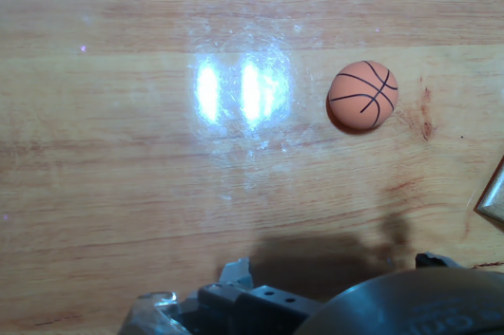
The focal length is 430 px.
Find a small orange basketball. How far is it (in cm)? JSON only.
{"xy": [364, 94], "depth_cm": 36.5}
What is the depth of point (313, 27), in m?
0.422
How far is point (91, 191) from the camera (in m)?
0.428
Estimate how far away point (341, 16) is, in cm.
42.1
